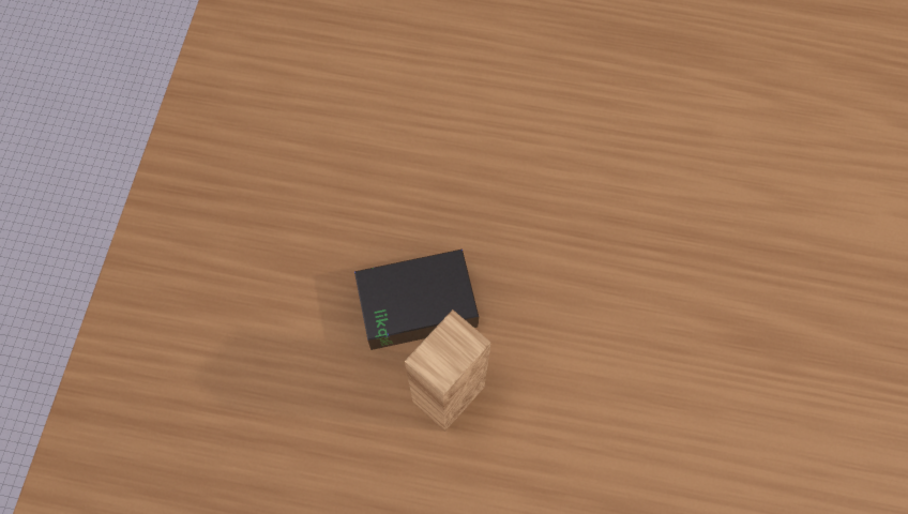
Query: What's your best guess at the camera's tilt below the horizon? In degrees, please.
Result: Around 69°
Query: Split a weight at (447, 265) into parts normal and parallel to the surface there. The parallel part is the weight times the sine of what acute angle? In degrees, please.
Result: Around 0°
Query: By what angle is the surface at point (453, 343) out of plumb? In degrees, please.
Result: Around 90°
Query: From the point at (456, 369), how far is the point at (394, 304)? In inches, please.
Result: Around 4.4 in
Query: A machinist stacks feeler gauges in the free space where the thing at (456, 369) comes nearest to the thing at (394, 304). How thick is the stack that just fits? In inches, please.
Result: Around 0.7 in
